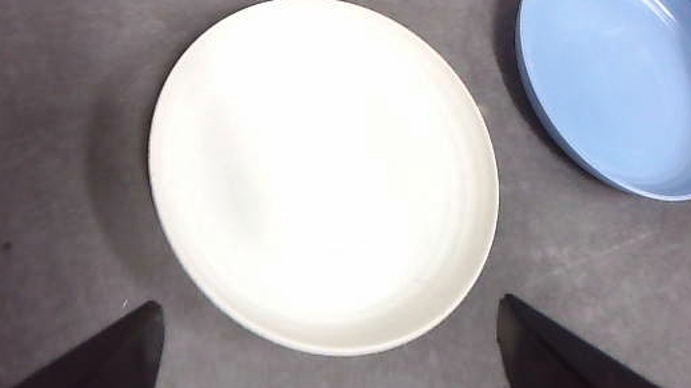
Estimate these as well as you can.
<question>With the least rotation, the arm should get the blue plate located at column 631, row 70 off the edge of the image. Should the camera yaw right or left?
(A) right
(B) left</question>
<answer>(B) left</answer>
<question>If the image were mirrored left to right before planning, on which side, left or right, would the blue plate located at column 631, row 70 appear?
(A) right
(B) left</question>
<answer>(B) left</answer>
